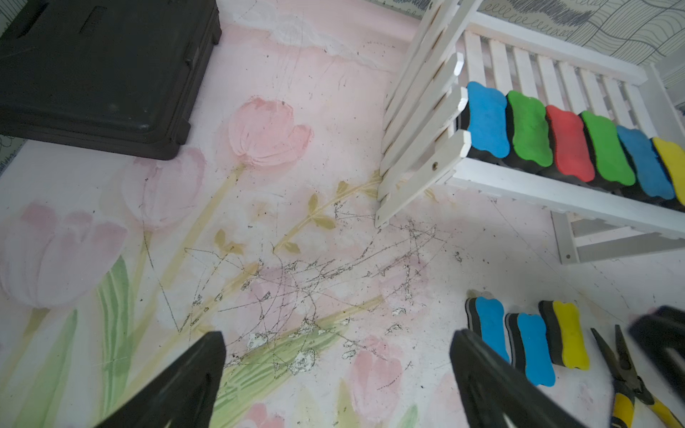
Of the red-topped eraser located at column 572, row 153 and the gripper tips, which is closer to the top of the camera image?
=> the red-topped eraser located at column 572, row 153
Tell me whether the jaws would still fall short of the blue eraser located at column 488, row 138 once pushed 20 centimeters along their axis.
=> no
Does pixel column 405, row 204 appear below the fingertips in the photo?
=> no
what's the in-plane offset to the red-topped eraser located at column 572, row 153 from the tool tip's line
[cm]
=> right 19.8; up 3.5
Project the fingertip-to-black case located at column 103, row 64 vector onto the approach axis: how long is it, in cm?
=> 21.9
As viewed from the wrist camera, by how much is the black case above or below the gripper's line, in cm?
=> up 10.0
